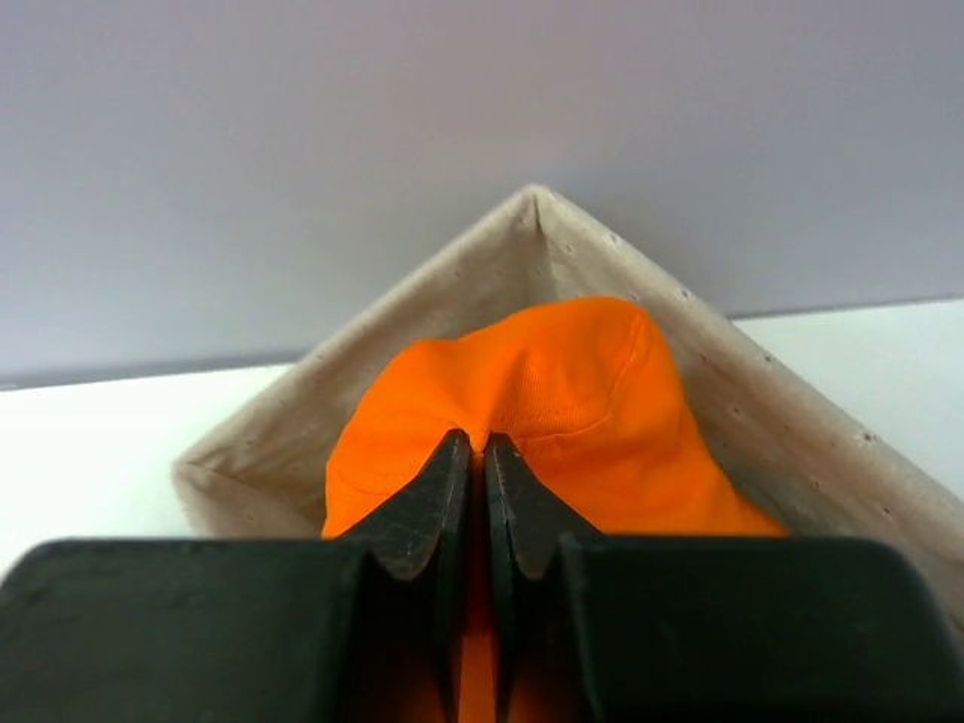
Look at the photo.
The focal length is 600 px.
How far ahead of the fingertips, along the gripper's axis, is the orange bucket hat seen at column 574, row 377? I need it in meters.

The orange bucket hat seen at column 574, row 377 is 0.039 m ahead.

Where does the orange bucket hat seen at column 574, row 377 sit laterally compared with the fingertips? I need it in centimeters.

Approximately 3.4 cm to the right.

